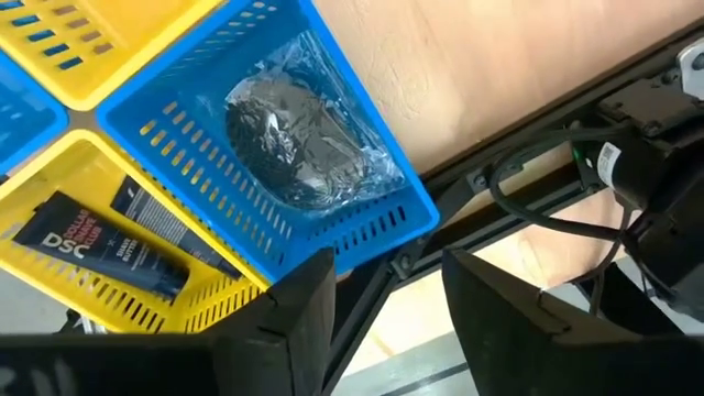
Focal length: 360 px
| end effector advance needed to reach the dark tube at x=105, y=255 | 11.4 centimetres |
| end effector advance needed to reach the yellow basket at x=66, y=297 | 9.3 centimetres |
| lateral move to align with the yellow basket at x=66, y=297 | 19.3 centimetres to the left |
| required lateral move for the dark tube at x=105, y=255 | Left |
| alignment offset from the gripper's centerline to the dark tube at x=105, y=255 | 17.8 centimetres to the left, then 6.2 centimetres down |
